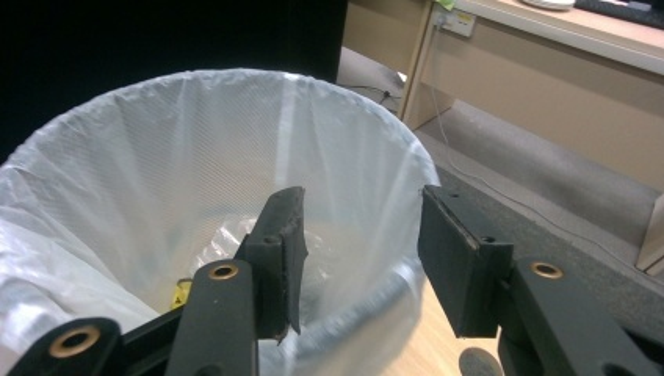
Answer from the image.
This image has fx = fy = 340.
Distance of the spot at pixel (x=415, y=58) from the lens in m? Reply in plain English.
I'd say 1.56 m.
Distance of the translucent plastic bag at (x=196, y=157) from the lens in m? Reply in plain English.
I'd say 0.29 m.
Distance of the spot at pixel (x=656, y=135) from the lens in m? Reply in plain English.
I'd say 1.11 m.
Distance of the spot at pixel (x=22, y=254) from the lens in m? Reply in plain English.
I'd say 0.15 m.
